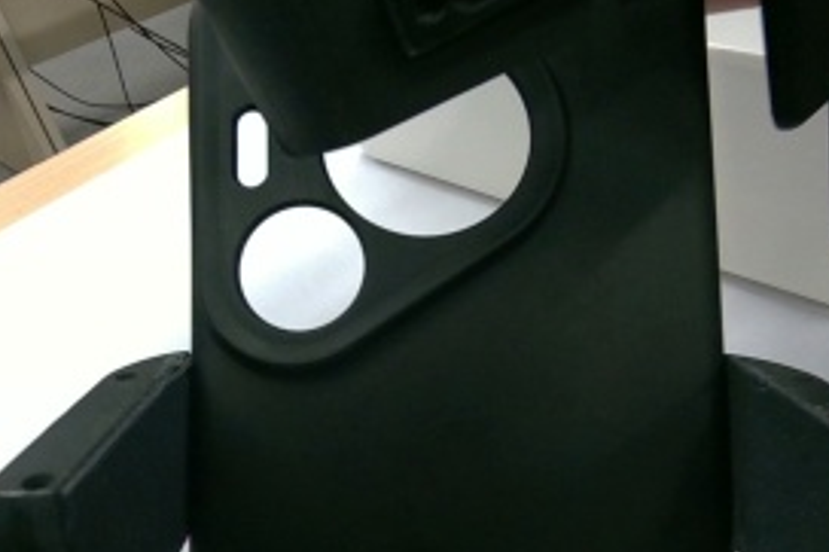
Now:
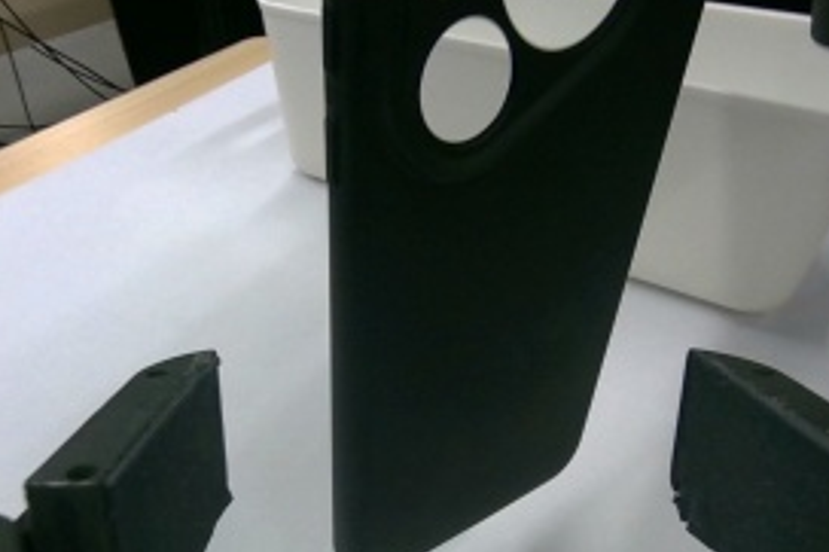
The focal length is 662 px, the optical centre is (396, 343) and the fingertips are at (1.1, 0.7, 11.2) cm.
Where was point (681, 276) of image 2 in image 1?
[772, 270]
